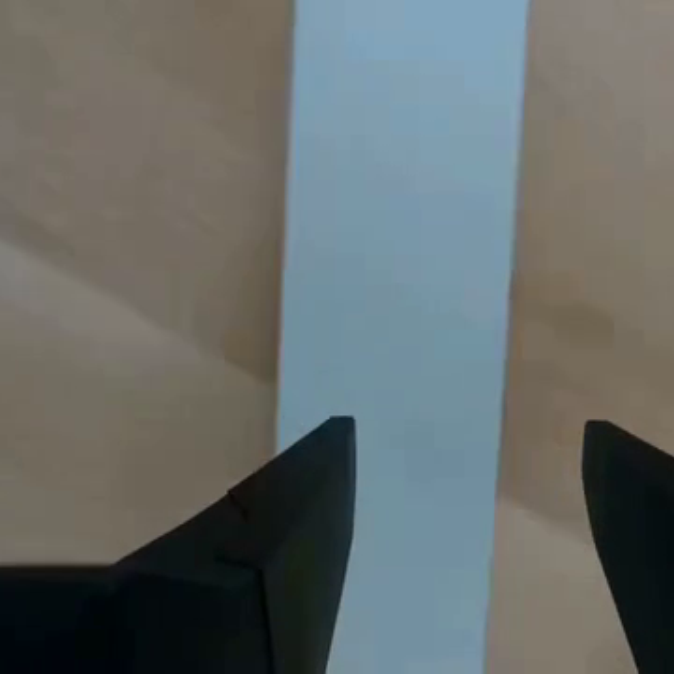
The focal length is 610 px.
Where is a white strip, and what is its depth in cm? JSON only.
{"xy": [410, 64], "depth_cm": 14.0}
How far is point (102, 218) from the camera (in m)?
0.14
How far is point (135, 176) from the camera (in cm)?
14.0
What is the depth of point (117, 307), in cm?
14.2
